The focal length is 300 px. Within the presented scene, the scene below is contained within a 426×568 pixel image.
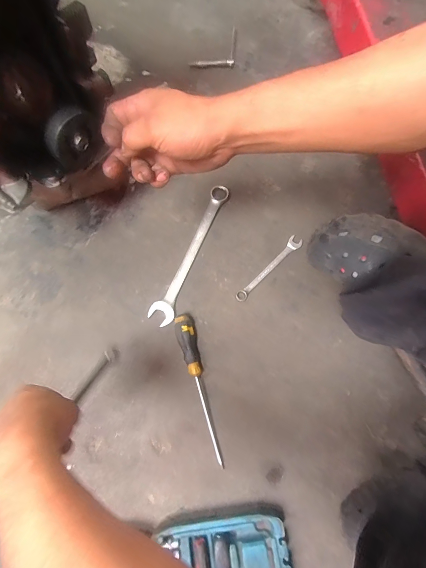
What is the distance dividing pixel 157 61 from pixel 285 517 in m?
0.901

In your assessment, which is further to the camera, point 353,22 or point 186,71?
point 186,71

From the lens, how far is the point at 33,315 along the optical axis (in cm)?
53.9

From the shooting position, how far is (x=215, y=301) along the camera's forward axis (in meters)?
0.552

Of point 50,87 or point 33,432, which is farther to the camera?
point 50,87

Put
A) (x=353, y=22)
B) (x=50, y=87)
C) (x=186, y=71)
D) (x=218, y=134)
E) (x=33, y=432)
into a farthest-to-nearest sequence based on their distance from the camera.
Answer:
(x=186, y=71)
(x=353, y=22)
(x=50, y=87)
(x=218, y=134)
(x=33, y=432)

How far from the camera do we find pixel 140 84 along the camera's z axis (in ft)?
2.100

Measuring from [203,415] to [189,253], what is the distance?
285 millimetres

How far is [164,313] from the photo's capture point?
53.6 cm

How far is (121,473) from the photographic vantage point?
0.493m

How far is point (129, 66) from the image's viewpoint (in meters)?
0.657

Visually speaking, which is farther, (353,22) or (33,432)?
(353,22)

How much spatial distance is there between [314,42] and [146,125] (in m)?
0.642

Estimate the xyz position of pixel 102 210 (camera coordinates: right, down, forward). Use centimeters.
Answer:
(-21.1, -14.2, 58.2)

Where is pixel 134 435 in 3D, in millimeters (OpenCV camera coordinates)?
(-131, 252, 503)

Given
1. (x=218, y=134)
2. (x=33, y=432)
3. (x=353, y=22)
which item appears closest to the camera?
(x=33, y=432)

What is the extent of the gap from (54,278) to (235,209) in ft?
1.184

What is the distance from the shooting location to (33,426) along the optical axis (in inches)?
9.46

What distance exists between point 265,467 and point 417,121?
0.497 m

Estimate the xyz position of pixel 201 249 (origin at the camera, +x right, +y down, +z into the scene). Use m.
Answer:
(-0.021, -0.065, 0.566)

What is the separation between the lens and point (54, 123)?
1.164 feet

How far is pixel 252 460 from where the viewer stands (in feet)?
1.612

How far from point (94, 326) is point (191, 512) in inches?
13.31
